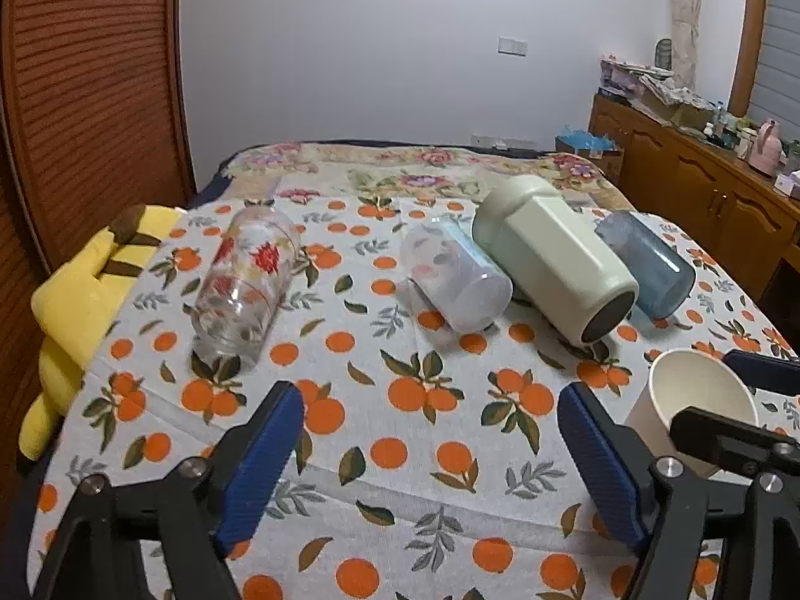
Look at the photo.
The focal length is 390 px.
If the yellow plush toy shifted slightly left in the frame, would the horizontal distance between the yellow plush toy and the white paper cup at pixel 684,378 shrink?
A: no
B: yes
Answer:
A
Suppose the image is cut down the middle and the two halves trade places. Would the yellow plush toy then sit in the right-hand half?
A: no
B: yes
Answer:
B
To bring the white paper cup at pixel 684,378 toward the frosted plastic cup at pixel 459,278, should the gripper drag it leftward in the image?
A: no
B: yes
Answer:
B
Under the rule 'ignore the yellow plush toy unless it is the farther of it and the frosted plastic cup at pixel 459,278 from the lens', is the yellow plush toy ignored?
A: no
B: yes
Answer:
A
